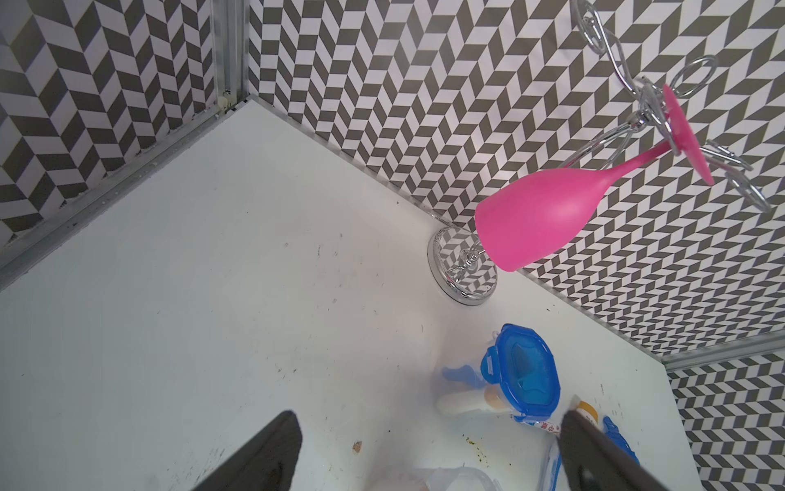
fingertip distance (the white bottle located at (463, 401)) ... 24.8 cm
